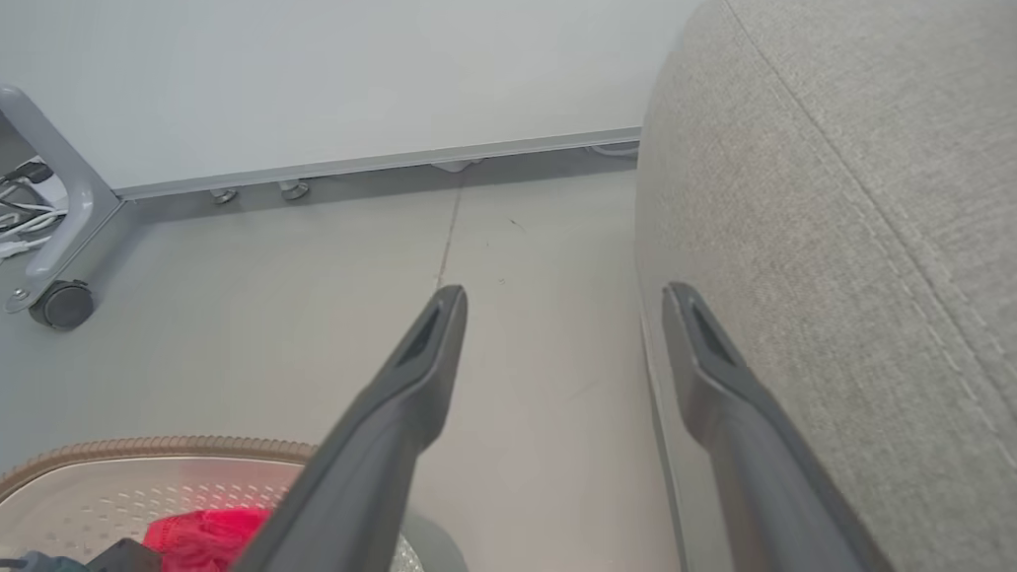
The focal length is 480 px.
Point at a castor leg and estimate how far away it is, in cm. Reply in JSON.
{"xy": [59, 302], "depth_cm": 57.4}
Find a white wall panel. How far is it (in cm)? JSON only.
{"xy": [370, 9], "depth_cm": 51.1}
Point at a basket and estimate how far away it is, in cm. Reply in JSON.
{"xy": [122, 464], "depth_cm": 31.0}
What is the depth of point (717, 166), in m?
0.20
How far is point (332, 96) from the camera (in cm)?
58.0
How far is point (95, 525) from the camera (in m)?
0.33
